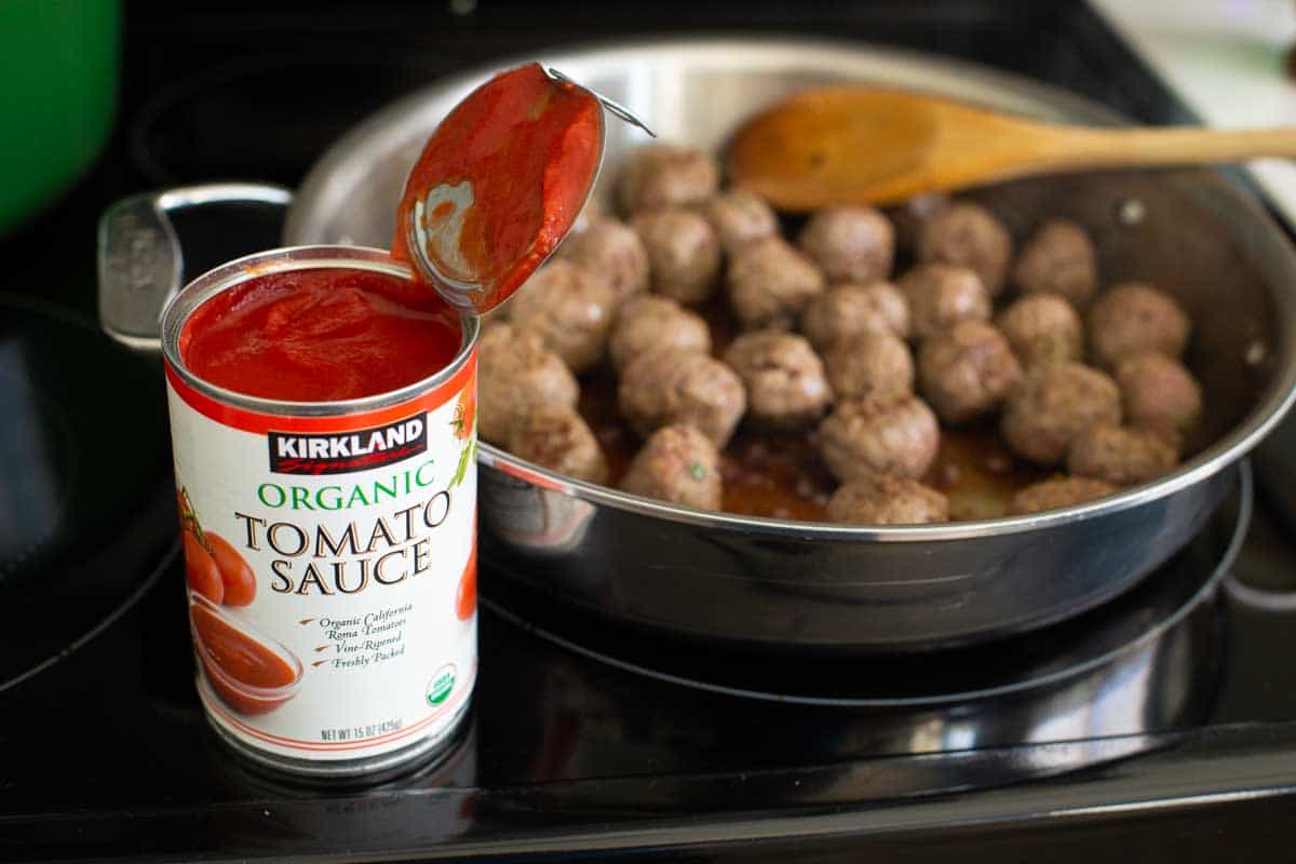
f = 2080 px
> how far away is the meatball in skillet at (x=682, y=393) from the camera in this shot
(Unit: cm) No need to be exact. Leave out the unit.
67
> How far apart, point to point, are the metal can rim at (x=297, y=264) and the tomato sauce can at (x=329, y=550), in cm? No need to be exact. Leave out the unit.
7
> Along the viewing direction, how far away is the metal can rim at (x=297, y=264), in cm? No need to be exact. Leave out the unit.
51
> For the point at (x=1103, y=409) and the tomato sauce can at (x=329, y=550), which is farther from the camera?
point at (x=1103, y=409)
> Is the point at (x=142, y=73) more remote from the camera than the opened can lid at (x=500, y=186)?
yes
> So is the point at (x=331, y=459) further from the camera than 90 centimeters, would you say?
no
